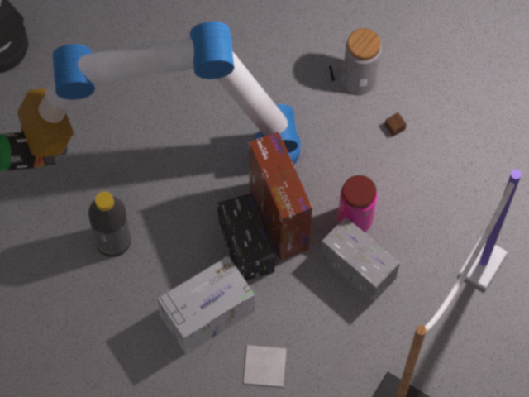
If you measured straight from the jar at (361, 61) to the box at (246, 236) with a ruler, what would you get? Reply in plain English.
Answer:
The distance is about 0.37 meters.
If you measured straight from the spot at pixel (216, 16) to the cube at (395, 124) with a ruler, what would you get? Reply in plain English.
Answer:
The distance is about 0.40 meters.
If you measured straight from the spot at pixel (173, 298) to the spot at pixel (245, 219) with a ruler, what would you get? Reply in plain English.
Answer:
The distance is about 0.19 meters.
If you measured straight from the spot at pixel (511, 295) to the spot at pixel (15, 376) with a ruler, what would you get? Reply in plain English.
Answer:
The distance is about 0.87 meters.
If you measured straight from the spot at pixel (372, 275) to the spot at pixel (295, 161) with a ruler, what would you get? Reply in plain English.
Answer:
The distance is about 0.28 meters.
